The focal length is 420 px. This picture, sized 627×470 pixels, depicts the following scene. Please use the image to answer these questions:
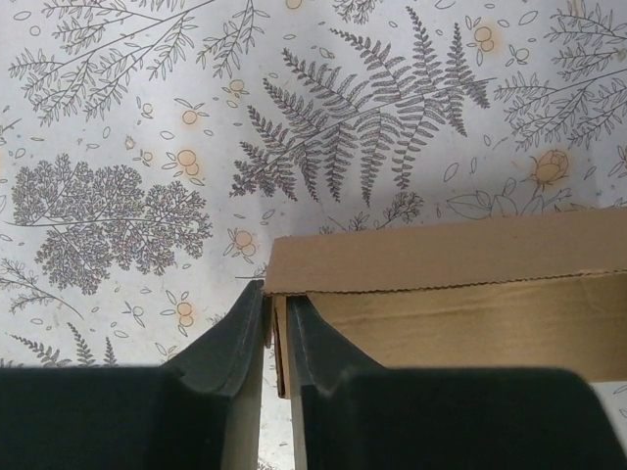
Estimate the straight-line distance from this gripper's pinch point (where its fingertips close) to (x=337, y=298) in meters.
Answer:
0.04

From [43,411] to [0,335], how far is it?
31.7cm

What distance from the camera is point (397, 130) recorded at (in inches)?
9.72

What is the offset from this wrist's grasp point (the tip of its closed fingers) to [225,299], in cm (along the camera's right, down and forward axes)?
(-4.3, 2.1, 11.6)

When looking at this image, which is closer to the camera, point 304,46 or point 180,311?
point 304,46

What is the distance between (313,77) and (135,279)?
16.7 centimetres

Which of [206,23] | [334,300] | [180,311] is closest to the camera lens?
[334,300]

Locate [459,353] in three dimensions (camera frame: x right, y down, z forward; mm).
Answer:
(62, 51, 183)

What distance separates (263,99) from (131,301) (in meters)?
0.15

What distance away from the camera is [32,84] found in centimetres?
24.6

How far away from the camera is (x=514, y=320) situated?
18.3 cm

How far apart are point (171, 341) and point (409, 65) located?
22.3cm

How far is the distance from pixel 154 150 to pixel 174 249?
62 millimetres

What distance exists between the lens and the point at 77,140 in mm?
251

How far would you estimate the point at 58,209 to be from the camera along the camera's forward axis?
0.26m

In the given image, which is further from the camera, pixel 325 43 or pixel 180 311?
pixel 180 311

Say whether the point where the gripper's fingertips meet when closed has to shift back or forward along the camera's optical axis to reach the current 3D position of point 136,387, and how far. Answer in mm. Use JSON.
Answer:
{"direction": "back", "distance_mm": 116}

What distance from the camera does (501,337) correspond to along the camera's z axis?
183 millimetres

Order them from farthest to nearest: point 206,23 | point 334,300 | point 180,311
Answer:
point 180,311 → point 206,23 → point 334,300

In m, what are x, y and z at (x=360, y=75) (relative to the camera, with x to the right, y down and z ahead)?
(0.026, -0.091, 0.243)

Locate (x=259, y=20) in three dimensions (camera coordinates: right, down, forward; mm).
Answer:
(-31, -123, 239)

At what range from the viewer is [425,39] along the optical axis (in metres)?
0.24

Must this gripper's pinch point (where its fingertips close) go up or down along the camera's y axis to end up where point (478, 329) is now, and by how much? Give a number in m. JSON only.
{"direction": "down", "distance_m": 0.020}

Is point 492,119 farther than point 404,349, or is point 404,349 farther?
point 492,119

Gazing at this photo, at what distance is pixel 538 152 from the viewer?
0.812 feet

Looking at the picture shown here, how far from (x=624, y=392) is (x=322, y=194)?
221 mm

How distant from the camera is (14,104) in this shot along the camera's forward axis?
24.8 centimetres
